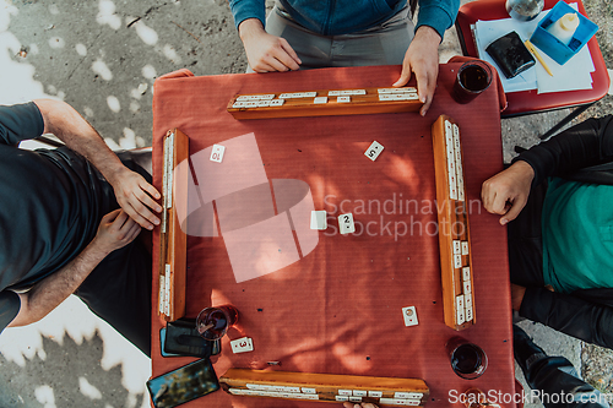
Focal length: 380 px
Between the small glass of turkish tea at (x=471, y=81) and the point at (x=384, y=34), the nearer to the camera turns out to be the small glass of turkish tea at (x=471, y=81).
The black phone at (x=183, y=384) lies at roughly 78 cm from the camera.
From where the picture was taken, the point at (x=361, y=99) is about 75 cm away.
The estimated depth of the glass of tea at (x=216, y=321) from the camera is 75 cm.
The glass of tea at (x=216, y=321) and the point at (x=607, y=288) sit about 83 cm from each other.
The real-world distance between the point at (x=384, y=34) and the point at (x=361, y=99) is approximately 36 cm.
